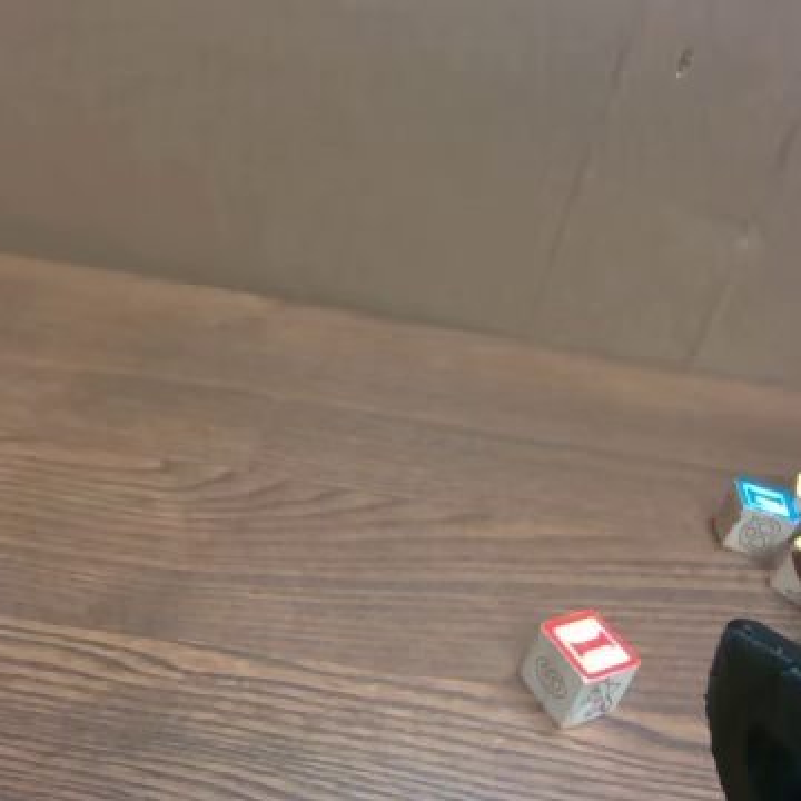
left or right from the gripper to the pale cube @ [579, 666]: Right
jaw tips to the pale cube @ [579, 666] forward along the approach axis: 0.135 meters
